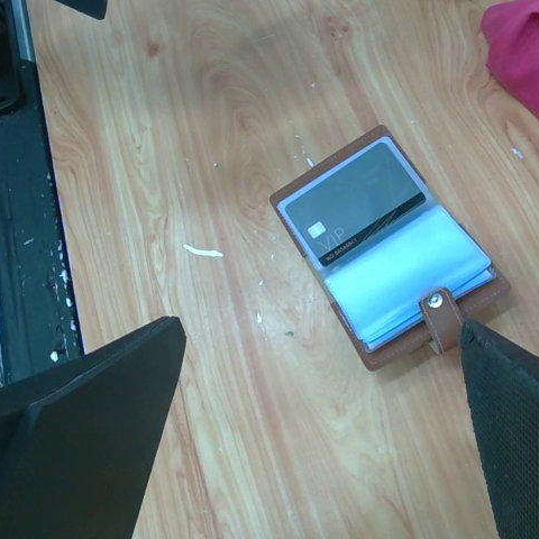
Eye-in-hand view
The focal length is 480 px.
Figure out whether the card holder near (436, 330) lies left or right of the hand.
Right.
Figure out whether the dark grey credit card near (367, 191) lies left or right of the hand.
Right.
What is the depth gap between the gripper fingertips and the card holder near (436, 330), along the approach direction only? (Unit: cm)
7.7 cm.
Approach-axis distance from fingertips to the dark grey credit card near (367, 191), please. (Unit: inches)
7.0 in.
